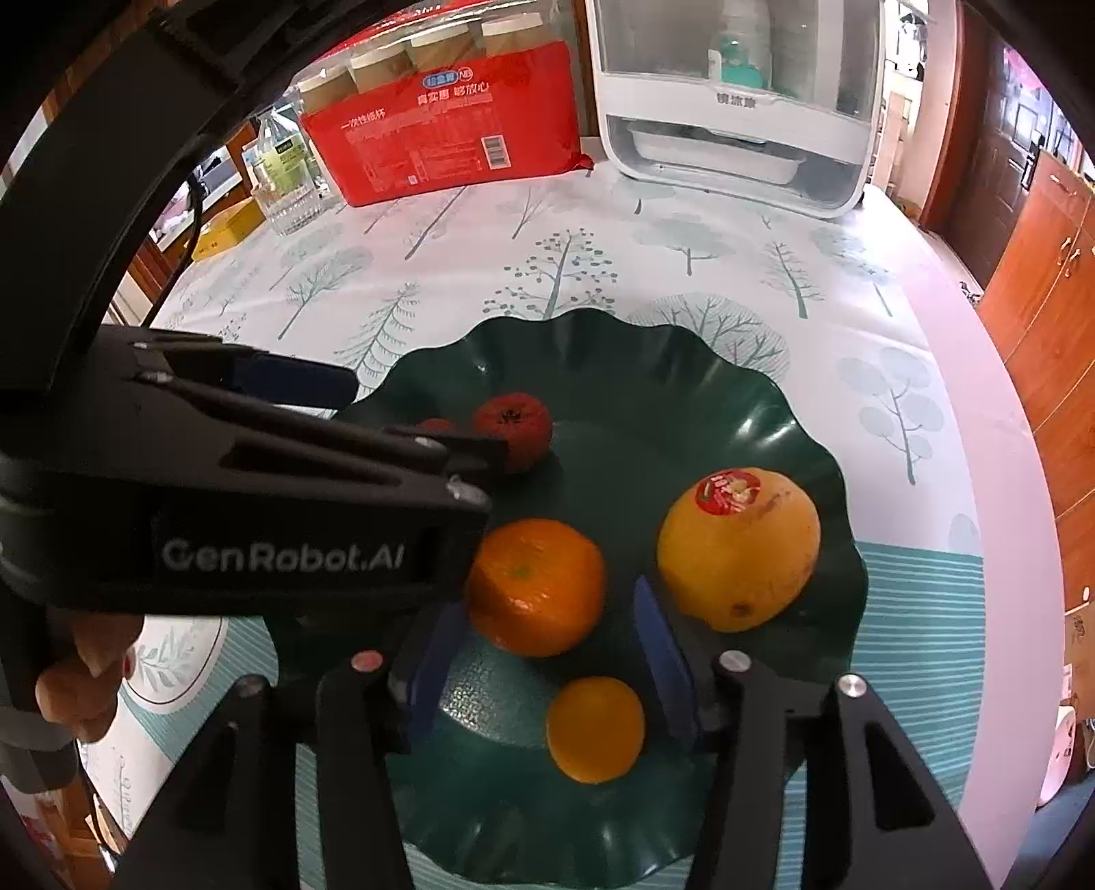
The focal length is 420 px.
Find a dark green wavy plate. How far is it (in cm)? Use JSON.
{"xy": [786, 425], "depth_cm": 15.3}
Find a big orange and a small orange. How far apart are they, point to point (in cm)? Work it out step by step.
Big orange: at (538, 585), depth ≈ 11.8 cm
Small orange: at (595, 729), depth ≈ 10.6 cm
Offset across the image ≈ 4.7 cm
Depth offset = 11.8 - 10.6 = 1.2 cm
Straight-line distance = √(offset across the image² + depth offset²) = √(4.7² + 1.2²) = 4.9 cm
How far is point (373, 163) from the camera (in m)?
0.334
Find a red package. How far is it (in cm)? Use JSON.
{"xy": [451, 137], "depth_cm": 30.9}
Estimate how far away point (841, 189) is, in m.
0.240
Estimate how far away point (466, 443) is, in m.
0.112
